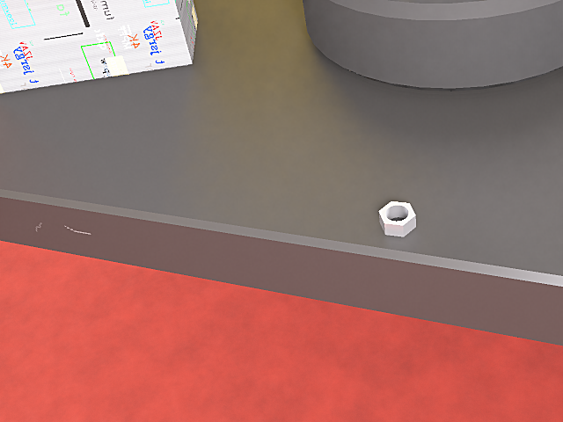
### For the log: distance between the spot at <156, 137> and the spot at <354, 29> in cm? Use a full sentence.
Measured in 3D, the distance from the spot at <156, 137> to the spot at <354, 29> is 8.3 cm.

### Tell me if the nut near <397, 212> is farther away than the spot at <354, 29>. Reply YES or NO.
NO

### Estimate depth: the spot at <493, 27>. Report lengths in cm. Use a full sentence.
The spot at <493, 27> sits 24.0 cm from the camera.

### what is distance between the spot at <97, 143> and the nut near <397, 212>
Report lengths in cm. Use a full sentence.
The nut near <397, 212> lies at a distance from the spot at <97, 143> of about 12.1 cm.

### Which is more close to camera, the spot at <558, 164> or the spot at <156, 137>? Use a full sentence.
In the depth comparison of the spot at <558, 164> and the spot at <156, 137>, the closer one is the spot at <558, 164>.

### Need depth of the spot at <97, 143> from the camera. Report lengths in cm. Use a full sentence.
Along the camera's viewing axis, the spot at <97, 143> is 27.4 cm out.

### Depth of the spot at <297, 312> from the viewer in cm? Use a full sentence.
Along the camera's viewing axis, the spot at <297, 312> is 111.6 cm out.

